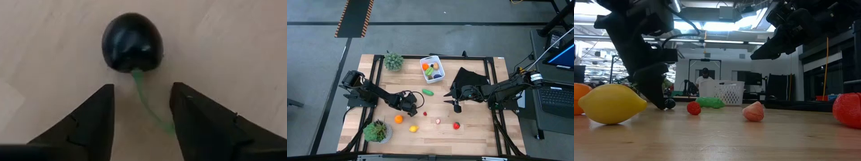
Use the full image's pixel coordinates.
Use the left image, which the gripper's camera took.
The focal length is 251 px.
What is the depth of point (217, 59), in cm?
11.0
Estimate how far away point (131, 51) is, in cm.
9.4
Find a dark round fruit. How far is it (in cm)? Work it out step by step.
Position in the image: (131, 41)
Opposite edges: (101, 44), (161, 39)
Span in pixels = sqrt((161 - 101)^2 + (44 - 39)^2) = 60 px
Actual span ≈ 2.4 cm
Depth = focal length * actual span / span in pixels = 251 * 2.4 / 60 = 10.0 cm
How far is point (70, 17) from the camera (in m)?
0.12
